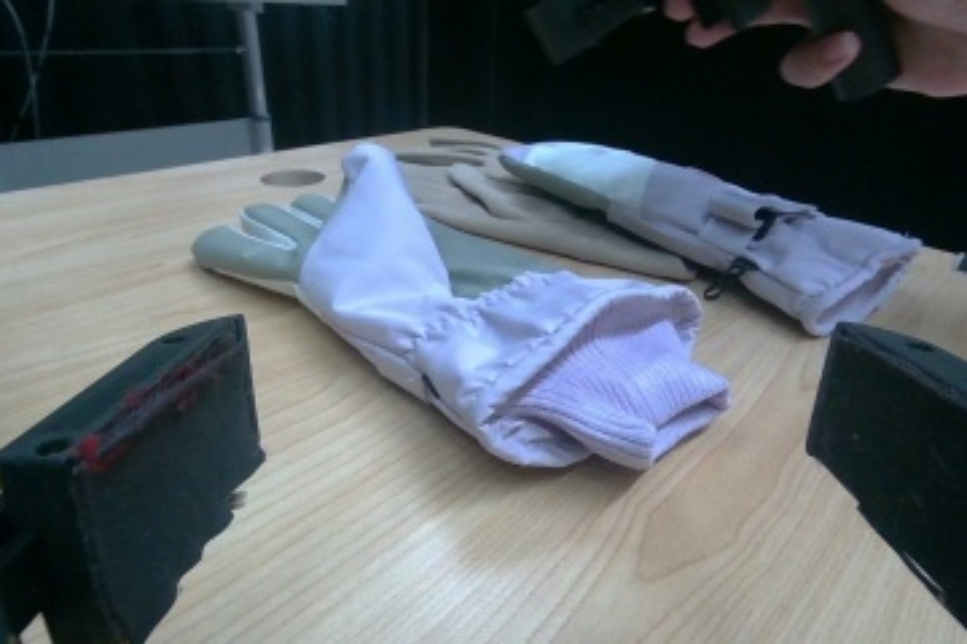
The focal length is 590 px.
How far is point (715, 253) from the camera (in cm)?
30.3
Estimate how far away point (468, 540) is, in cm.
16.4
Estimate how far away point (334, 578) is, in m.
0.151
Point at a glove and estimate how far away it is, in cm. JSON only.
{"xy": [820, 261], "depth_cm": 27.4}
